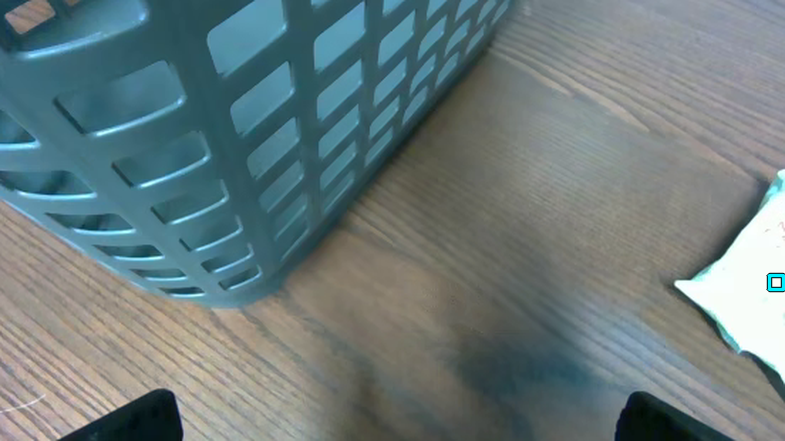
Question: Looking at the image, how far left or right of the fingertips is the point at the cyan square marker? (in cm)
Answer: About 20.9 cm to the right.

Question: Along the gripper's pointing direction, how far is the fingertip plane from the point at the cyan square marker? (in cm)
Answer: 14.7 cm.

